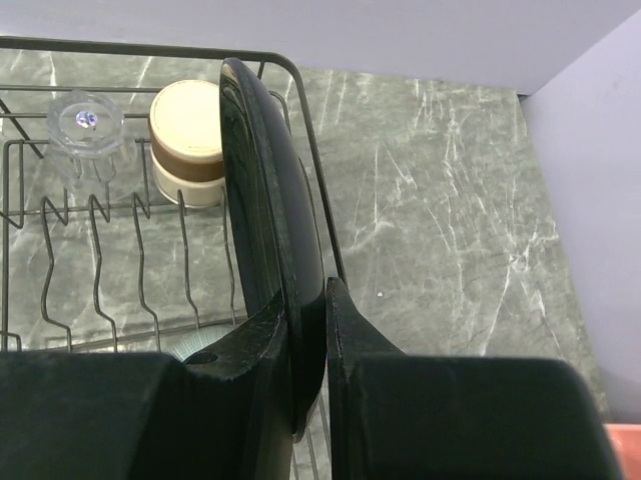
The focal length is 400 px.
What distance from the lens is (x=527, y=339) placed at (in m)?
0.441

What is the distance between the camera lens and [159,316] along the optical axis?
0.334m

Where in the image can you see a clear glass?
[85, 120]

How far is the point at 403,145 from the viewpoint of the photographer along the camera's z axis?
1.530ft

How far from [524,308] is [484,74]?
306mm

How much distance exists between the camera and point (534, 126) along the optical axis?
22.34 inches

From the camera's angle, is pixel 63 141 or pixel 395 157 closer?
pixel 63 141

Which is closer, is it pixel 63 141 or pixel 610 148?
pixel 63 141

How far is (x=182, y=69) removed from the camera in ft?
1.337

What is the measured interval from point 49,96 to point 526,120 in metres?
0.596

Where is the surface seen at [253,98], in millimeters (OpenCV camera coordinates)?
(-22, -41, 115)

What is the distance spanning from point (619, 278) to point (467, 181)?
0.212m

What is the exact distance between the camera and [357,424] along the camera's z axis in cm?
3.1

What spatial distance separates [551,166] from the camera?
543 mm

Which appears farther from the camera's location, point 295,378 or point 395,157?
point 395,157

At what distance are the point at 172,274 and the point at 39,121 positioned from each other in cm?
18.4

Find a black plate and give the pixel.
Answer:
(265, 200)

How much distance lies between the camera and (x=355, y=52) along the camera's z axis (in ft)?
1.479

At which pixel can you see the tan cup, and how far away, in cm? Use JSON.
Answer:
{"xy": [187, 140], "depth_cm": 27.2}

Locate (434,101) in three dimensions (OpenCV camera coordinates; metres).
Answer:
(0.136, -0.175, 0.502)
